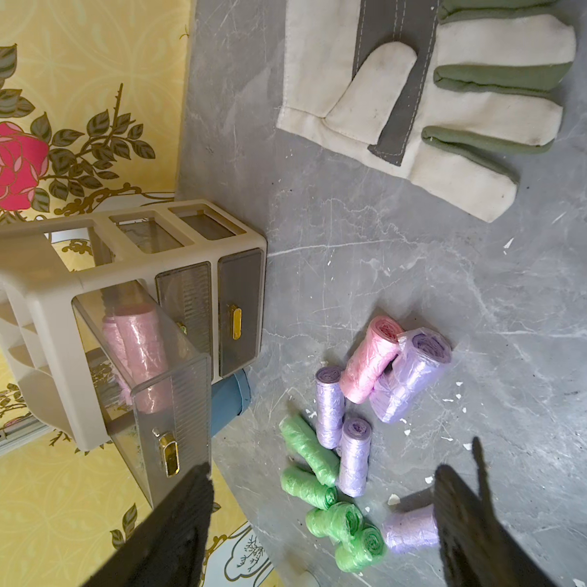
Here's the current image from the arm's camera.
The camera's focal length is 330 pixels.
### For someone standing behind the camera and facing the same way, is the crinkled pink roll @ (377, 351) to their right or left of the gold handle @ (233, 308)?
right

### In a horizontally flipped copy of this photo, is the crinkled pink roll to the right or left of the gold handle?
left

